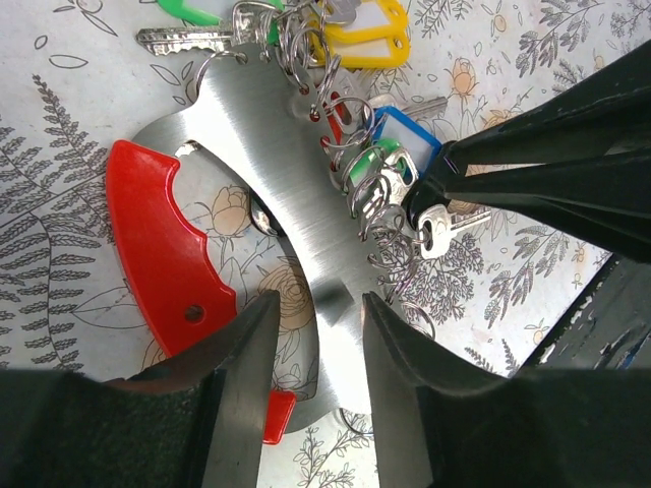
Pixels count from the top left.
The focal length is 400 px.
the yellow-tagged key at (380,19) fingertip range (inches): 4.8
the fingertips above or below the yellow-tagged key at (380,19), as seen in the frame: below
